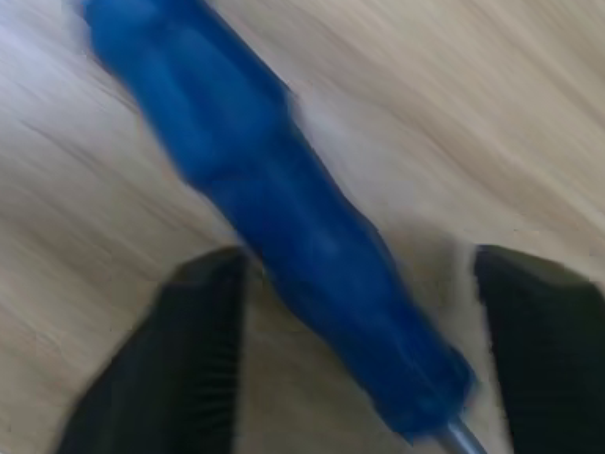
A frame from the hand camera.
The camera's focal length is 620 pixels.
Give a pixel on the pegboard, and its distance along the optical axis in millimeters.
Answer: no pegboard in view
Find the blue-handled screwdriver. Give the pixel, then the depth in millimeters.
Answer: (x=274, y=205), 90 millimeters
